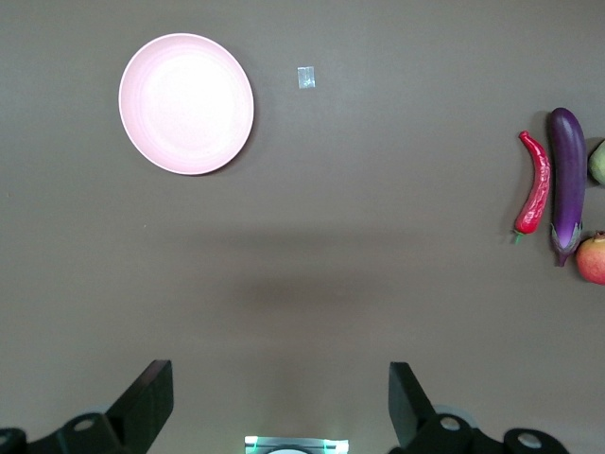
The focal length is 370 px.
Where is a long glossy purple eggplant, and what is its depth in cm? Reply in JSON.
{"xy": [568, 141], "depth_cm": 53.5}
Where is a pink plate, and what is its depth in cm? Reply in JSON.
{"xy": [185, 92], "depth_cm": 54.6}
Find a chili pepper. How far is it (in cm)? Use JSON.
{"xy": [527, 219], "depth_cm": 56.9}
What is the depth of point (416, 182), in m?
0.580
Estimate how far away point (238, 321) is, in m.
0.631
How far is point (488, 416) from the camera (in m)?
0.669
